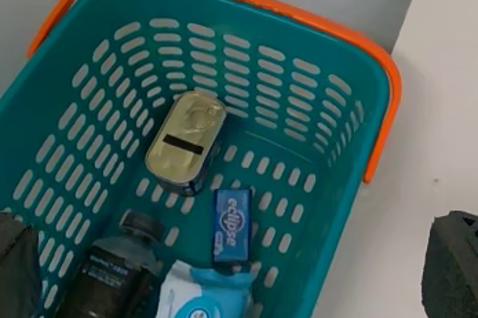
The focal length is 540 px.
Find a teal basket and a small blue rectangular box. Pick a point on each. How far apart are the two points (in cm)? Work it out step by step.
Teal basket: pixel (317, 273), depth ≈ 33.7 cm
Small blue rectangular box: pixel (230, 225), depth ≈ 53.2 cm
Gap in the image plane ≈ 6.9 cm
Depth gap = 53.2 − 33.7 = 19.5 cm
Total distance = √(gap in the image plane² + depth gap²) = √(6.9² + 19.5²) = 20.7 cm
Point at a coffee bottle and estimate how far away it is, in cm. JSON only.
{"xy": [97, 314], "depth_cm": 45.7}
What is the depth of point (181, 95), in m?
0.560
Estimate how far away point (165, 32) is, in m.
0.493
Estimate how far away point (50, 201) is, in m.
0.460
